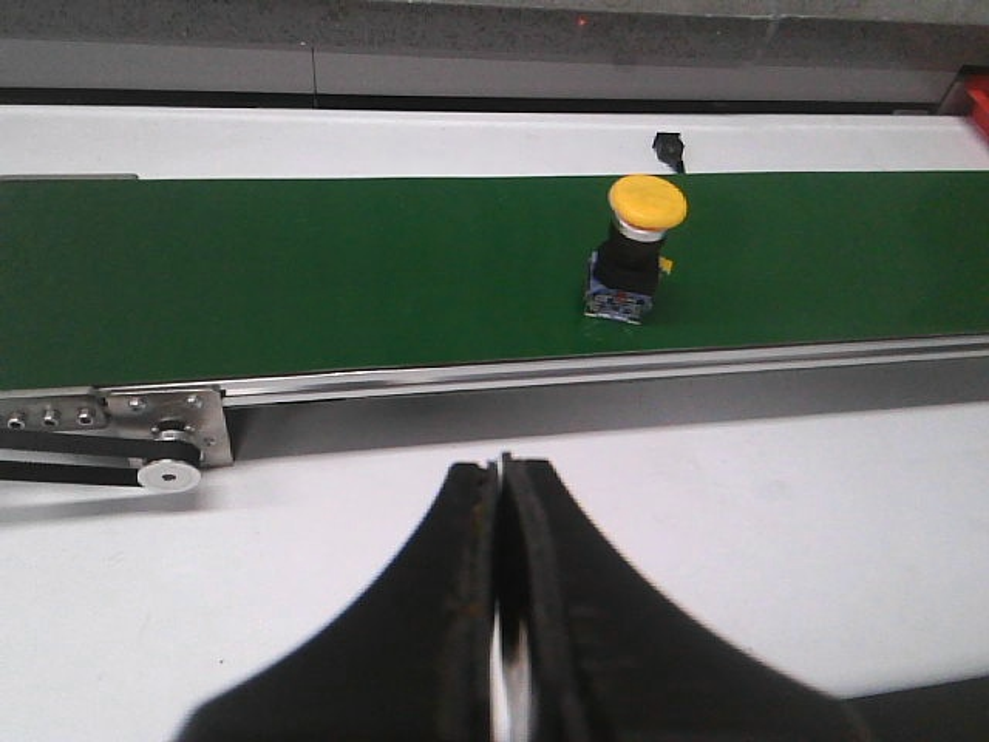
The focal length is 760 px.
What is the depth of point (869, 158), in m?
0.666
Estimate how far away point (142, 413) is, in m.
0.356
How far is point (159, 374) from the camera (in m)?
0.353
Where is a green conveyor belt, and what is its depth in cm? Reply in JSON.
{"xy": [139, 282], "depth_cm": 38.8}
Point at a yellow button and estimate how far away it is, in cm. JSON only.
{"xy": [646, 201], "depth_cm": 37.6}
